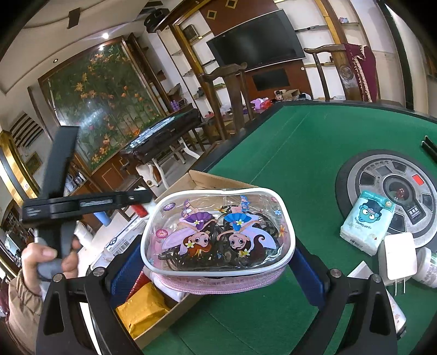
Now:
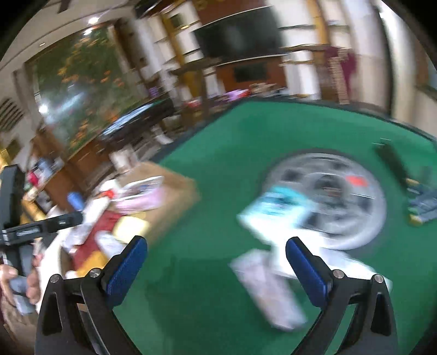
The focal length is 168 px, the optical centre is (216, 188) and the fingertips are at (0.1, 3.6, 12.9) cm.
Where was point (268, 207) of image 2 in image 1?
[363, 213]
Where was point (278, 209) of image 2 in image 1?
[372, 214]
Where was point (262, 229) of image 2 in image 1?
[365, 238]
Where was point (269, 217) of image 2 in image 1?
[367, 224]
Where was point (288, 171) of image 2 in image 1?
[363, 175]
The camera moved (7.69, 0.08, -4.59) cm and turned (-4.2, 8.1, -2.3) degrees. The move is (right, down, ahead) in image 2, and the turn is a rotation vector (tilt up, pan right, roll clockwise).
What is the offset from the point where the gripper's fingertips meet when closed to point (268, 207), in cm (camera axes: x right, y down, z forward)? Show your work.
Match in image 1: (363, 213)
Lens distortion: too large to triangulate
Depth ≈ 20.4 cm
Right of the camera ≈ 6.6 cm
Down from the camera ≈ 2.3 cm
Offset = (right, down, depth) - fingertips = (6.6, 2.3, 20.4) - (0.1, 3.6, 12.9) = (6.5, -1.3, 7.5) cm
Between the fingers? no
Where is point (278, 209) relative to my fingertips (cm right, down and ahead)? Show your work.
Match in image 1: (372, 214)
Lens distortion: too large to triangulate
Depth ≈ 19.7 cm
Right of the camera ≈ 7.7 cm
Down from the camera ≈ 2.5 cm
Offset = (right, down, depth) - fingertips = (7.7, 2.5, 19.7) - (0.1, 3.6, 12.9) = (7.6, -1.1, 6.8) cm
Between the fingers? no
